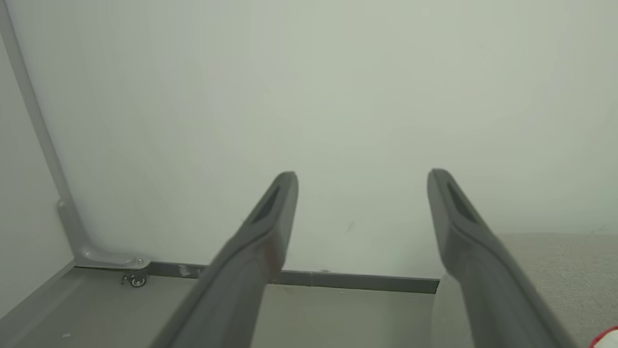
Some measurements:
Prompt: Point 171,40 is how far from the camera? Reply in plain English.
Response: 74.3 cm, roughly.

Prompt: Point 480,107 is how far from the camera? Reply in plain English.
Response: 64.0 cm, roughly.

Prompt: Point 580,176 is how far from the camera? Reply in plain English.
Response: 64.1 cm, roughly.

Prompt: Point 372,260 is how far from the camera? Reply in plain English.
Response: 85.3 cm, roughly.

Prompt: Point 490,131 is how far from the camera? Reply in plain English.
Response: 65.3 cm, roughly.

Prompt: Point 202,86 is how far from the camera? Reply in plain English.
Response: 76.6 cm, roughly.

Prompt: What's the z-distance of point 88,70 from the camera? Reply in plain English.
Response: Estimated at 81.8 cm.

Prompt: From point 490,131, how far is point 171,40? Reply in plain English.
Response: About 69.9 cm.

